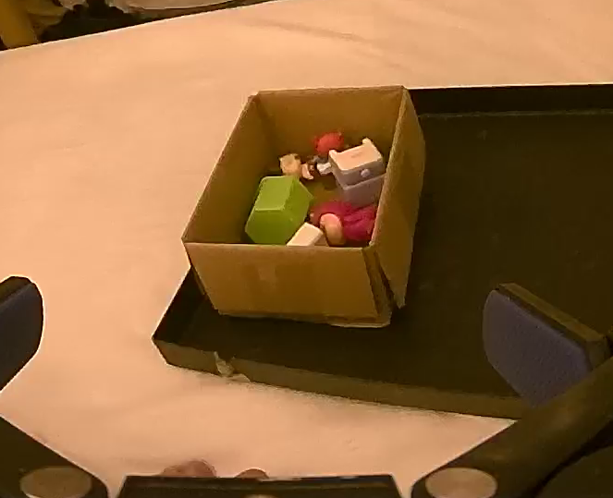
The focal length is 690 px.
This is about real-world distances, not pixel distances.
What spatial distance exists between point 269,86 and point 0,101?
18.76 inches

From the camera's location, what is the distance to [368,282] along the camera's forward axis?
1.681 feet

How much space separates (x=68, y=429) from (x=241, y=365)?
0.571ft

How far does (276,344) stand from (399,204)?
6.10 inches

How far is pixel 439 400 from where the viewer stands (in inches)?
19.51

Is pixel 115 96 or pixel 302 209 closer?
pixel 302 209

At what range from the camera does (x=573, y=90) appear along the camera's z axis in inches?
25.76

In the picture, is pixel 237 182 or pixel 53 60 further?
pixel 53 60

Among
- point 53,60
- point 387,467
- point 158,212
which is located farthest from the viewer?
point 53,60

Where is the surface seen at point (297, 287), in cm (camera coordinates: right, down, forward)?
(-0.7, 3.0, 53.5)

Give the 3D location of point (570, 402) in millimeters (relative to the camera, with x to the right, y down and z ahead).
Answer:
(30, 19, 75)

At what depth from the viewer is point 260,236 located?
0.618 meters

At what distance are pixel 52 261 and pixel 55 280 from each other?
3.1 centimetres

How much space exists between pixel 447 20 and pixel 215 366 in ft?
1.756

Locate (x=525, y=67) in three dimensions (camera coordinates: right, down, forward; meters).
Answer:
(0.251, -0.197, 0.735)

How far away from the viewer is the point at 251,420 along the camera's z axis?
1.775 ft

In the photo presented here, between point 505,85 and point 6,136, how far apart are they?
693mm

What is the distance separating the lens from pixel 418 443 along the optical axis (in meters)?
0.497

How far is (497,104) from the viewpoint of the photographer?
0.693 meters

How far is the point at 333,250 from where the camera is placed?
49.4cm

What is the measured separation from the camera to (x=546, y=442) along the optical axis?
0.222 ft

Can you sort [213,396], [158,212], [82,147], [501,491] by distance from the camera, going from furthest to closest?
[82,147], [158,212], [213,396], [501,491]

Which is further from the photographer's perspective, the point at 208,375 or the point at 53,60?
the point at 53,60
